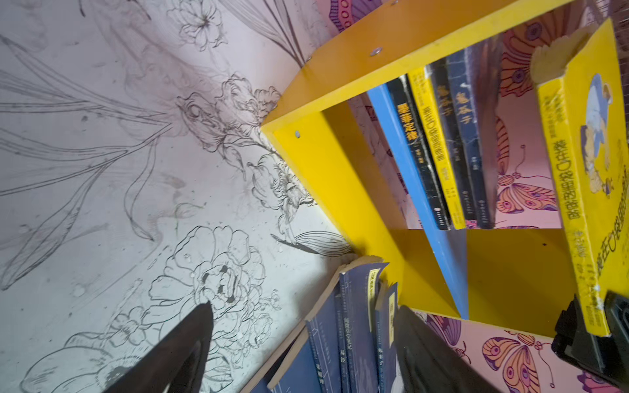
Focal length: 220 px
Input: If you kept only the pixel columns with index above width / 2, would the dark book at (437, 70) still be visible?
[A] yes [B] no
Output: A
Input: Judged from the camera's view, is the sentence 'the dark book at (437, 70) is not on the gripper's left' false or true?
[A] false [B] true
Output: B
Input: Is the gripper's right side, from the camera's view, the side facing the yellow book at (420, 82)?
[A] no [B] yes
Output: B
